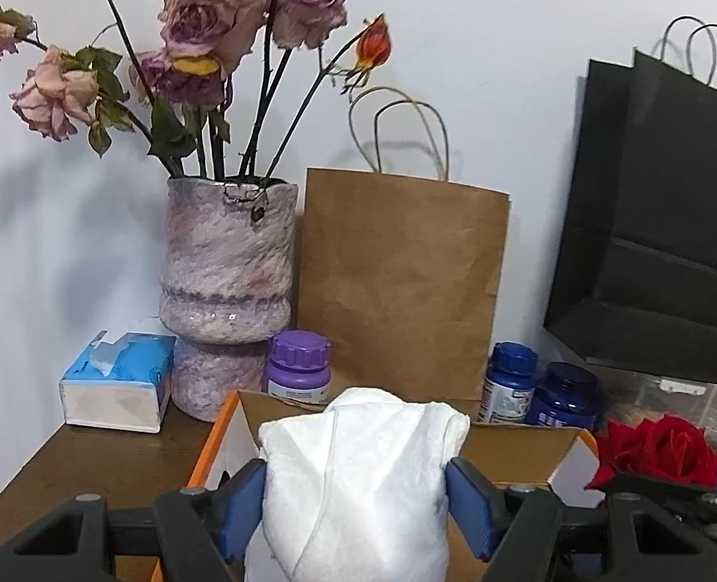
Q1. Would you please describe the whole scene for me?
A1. A gripper holds a bundled white cloth over an open box with orange edges on a brown surface. Behind it are a mottled vase of drying flowers, a blue and white tissue box, a brown bag and several purple and blue lidded containers. Black bags stand against the pale wall on the right, with a red flower below them.

Q2. what is distance of the brown paper bag at (400, 282) to the camera
Answer in inches. Answer in a sentence.
A2. The brown paper bag at (400, 282) sits 18.1in from the camera.

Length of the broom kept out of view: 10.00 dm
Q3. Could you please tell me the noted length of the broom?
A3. The noted length of the broom is 10.00 dm.

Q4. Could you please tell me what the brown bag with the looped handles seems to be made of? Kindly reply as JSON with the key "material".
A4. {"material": "paper"}

Q5. Distance from the point at (388, 217) to the black paper bag at (675, 212), in inches? Answer in a sentence.
A5. In the real scene, the black paper bag at (675, 212) and the point at (388, 217) are separated by 11.6in, point to point.

Q6. Give me the range from the camera to the open cardboard box at (523, 443). Answer in inches. Answer in a sentence.
A6. The camera sees the open cardboard box at (523, 443) at a depth of 16.0in.

